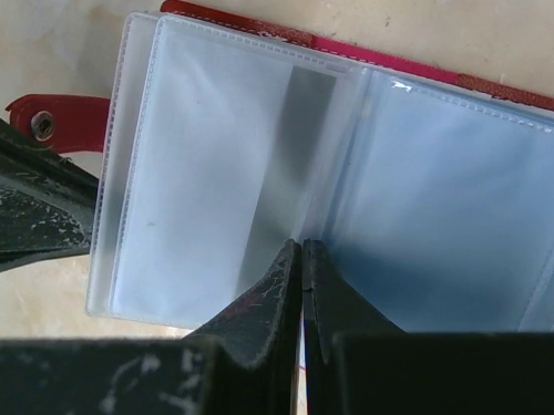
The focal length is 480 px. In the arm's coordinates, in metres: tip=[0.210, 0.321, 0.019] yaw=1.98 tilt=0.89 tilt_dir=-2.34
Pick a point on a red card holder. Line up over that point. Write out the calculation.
Red card holder: at (78, 112)
Spot straight below the gripper: (316, 244)
Offset right in the picture ≈ -0.079 m
Offset up in the picture ≈ 0.044 m
Picture right, in the arm's axes = (cos(yaw), sin(yaw)) = (cos(1.98), sin(1.98)) = (-0.398, 0.917)
Picture up, in the arm's axes = (-sin(yaw), cos(yaw)) = (-0.917, -0.398)
Move = offset right * picture right + offset up * picture up = -0.079 * (-0.398, 0.917) + 0.044 * (-0.917, -0.398) = (-0.009, -0.090) m
New position = tip + move = (0.210, 0.321) + (-0.009, -0.090) = (0.201, 0.231) m
Length of the move = sqrt((-0.009)^2 + (-0.090)^2) = 0.090 m
Lined up already (within 0.02 m)? 0.090 >= 0.02, so no
